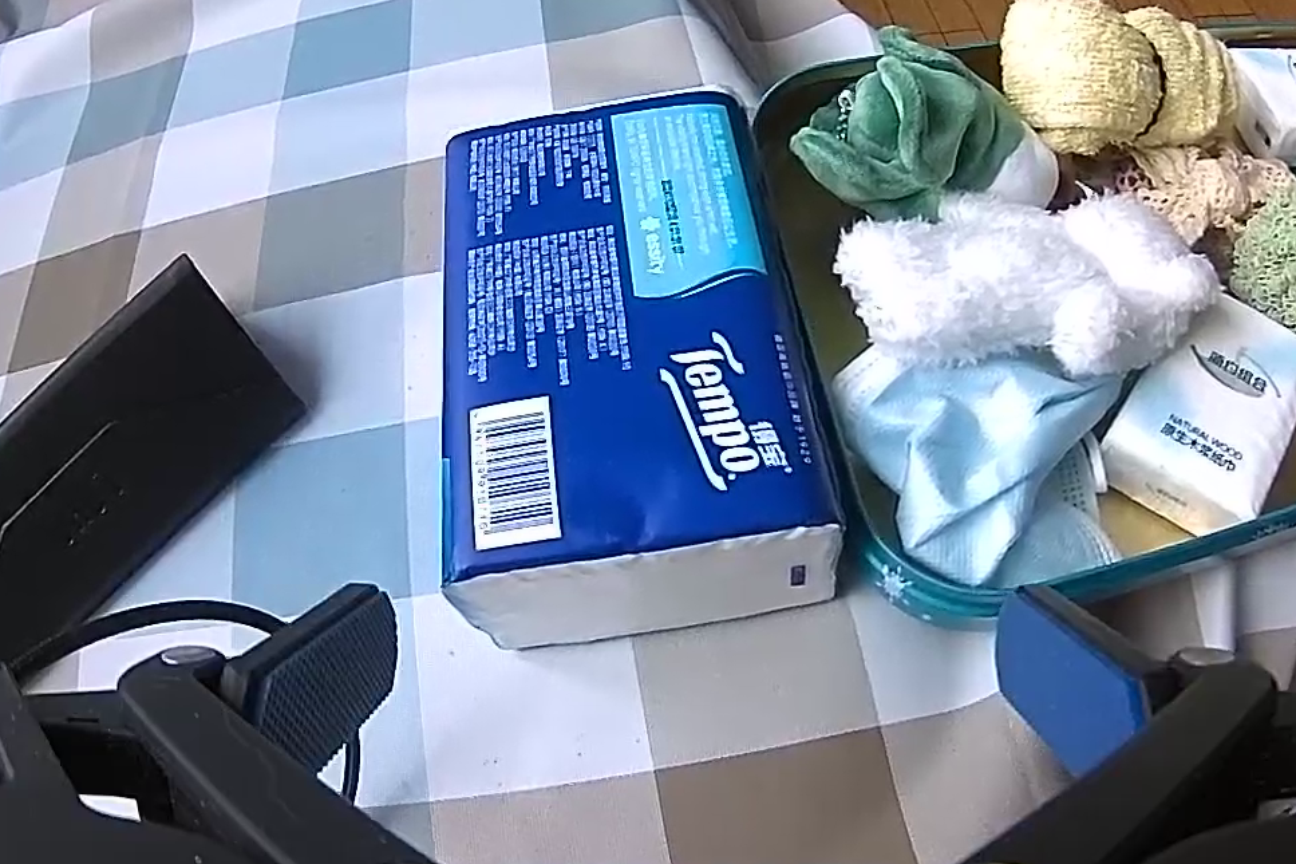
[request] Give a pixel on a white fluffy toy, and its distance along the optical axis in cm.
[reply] column 1015, row 283, 25.2 centimeters
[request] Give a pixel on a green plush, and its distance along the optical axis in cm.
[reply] column 895, row 135, 29.2 centimeters
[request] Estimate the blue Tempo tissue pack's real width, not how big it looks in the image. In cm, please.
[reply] About 9.1 centimeters
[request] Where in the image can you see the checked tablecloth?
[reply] column 158, row 28
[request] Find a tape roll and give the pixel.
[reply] I don't see the tape roll anywhere in the frame.
